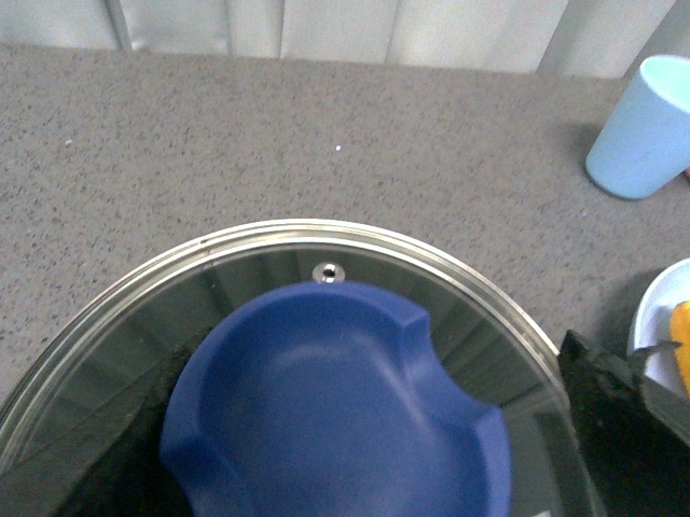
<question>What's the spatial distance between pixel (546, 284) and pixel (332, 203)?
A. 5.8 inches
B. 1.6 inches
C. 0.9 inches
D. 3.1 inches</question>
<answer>A.</answer>
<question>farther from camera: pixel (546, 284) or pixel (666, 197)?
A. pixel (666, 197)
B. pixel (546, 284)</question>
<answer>A.</answer>
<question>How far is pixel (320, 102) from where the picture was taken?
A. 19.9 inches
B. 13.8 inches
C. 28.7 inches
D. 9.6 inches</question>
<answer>B.</answer>
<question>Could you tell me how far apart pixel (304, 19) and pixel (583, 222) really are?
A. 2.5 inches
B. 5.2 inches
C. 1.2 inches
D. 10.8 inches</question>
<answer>D.</answer>
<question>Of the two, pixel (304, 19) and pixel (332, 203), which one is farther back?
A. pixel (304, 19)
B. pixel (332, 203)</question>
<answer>A.</answer>
